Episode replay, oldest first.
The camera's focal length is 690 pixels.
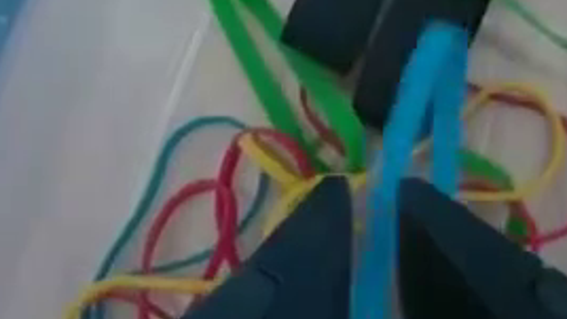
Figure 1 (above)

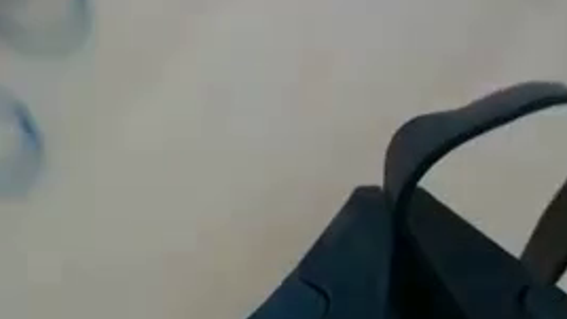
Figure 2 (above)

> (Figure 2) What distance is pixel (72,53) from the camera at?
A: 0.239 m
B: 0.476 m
A
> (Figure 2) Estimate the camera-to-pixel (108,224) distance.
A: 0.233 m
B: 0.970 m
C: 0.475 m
A
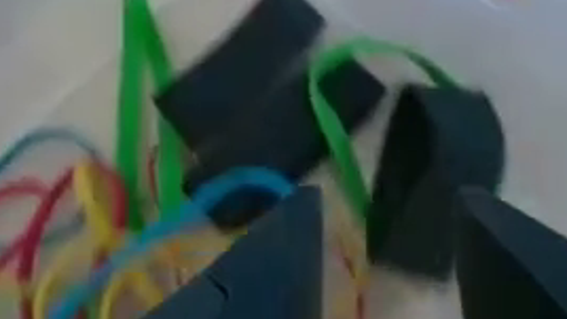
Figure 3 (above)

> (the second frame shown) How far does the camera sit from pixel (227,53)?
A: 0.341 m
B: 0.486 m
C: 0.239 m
C
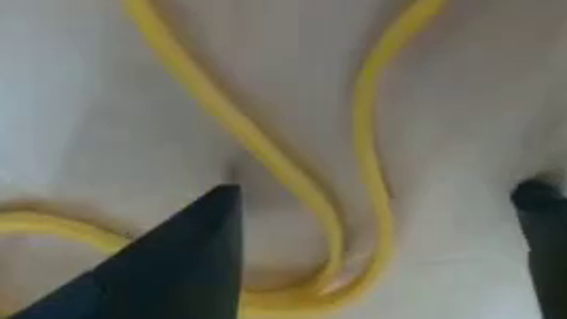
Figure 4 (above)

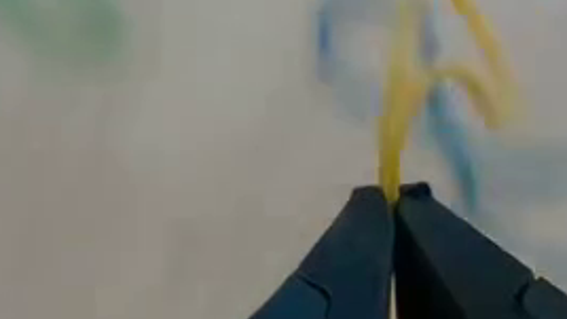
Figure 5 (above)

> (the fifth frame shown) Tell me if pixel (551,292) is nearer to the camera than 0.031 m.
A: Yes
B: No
B
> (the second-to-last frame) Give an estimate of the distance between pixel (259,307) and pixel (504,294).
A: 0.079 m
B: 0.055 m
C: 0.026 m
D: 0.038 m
D
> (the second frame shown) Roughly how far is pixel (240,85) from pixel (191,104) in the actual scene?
0.018 m
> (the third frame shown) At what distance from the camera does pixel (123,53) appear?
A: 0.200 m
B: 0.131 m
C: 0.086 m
A
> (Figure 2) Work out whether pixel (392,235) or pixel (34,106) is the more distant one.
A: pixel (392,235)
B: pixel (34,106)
B
